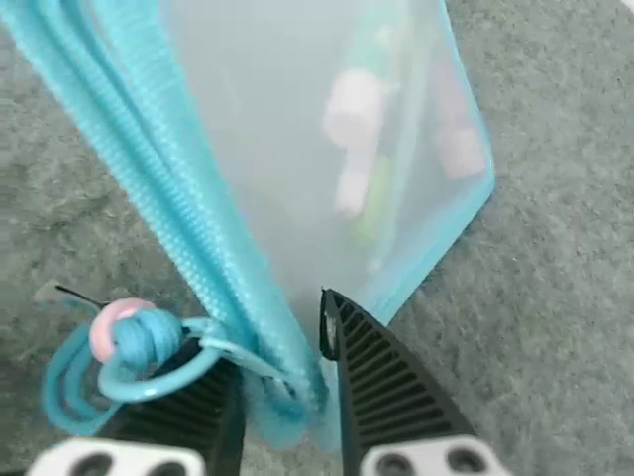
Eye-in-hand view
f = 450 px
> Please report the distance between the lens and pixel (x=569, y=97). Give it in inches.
11.1
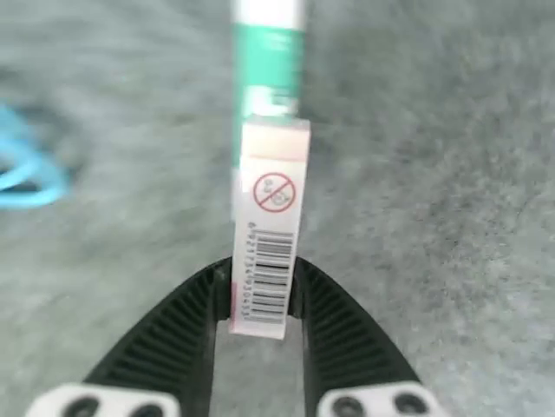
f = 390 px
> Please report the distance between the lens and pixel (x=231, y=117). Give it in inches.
6.2
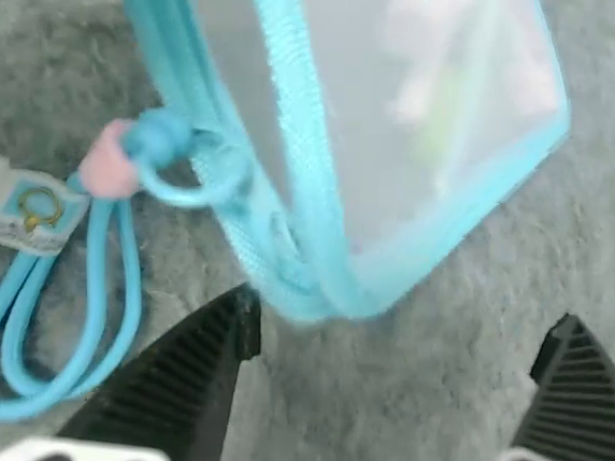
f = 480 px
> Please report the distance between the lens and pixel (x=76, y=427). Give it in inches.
3.1
